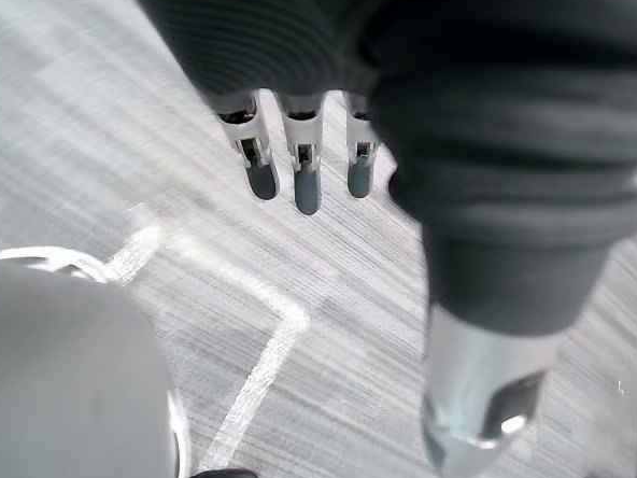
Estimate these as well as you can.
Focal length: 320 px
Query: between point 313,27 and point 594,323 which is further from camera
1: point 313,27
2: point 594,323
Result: 2
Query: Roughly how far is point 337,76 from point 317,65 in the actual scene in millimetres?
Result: 5mm.
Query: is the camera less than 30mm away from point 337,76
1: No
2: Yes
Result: 1
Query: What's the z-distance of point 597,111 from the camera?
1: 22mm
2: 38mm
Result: 2
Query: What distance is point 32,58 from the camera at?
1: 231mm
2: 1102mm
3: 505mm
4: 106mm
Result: 3
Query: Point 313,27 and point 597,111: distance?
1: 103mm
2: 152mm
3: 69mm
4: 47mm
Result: 4
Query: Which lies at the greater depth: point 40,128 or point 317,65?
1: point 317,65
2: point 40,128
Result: 2
